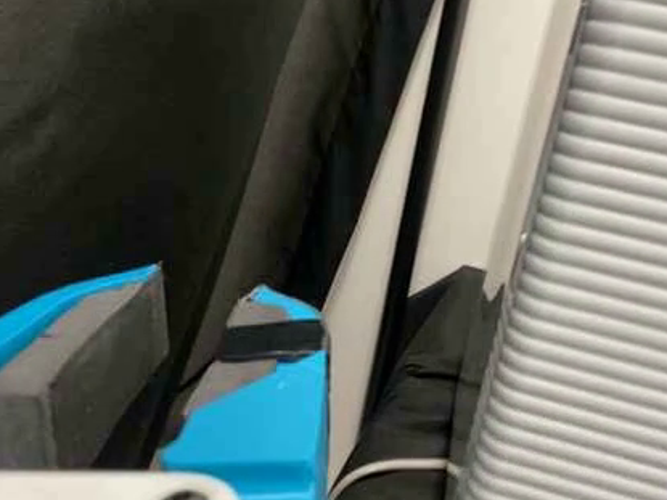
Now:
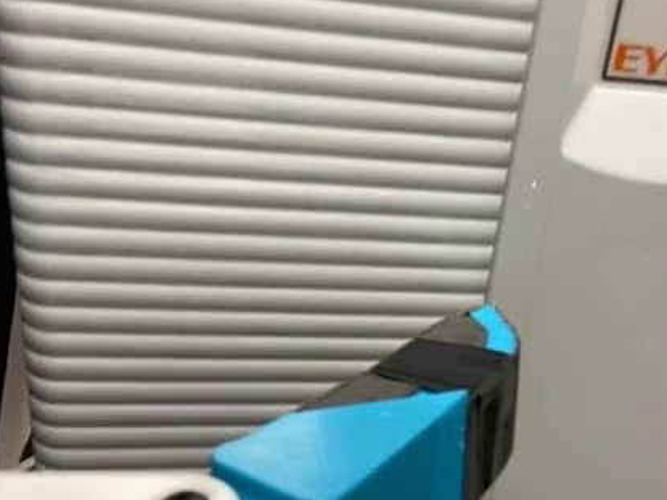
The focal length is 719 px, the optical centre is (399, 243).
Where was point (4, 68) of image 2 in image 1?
[561, 177]
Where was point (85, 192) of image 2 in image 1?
[587, 265]
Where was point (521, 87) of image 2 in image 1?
out of view
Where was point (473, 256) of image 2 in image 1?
out of view
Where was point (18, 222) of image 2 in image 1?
[534, 277]
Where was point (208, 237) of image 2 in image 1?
[662, 312]
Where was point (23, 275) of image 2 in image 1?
[524, 314]
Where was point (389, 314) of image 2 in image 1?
out of view
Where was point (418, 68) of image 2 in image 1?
out of view
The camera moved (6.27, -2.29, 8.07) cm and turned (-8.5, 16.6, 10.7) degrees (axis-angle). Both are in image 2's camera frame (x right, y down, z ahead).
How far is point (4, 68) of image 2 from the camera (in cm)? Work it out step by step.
In image 1: (561, 177)
Lens distortion: small
Corrected for the turn = (561, 177) rotated by (8.5, -16.6, -10.7) degrees = (327, 60)
Disparity in x = 327 - 4 = 323 px
Pixels from centre = 327 - 399 = -72 px
Depth = (focal length * move right - pixels from centre * move ahead) / disparity = (719 * 6.27 - (-72) * 8.07) / 323 = (4508.13 - (-581.04)) / 323 = 5089.17 / 323 = 15.8 cm
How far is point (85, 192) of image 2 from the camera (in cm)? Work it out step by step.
In image 1: (587, 265)
Lens distortion: small
Corrected for the turn = (587, 265) rotated by (8.5, -16.6, -10.7) degrees = (367, 143)
Disparity in x = 367 - 85 = 282 px
Pixels from centre = 367 - 399 = -32 px
Depth = (focal length * move right - pixels from centre * move ahead) / disparity = (719 * 6.27 - (-32) * 8.07) / 282 = (4508.13 - (-258.24)) / 282 = 4766.37 / 282 = 16.9 cm
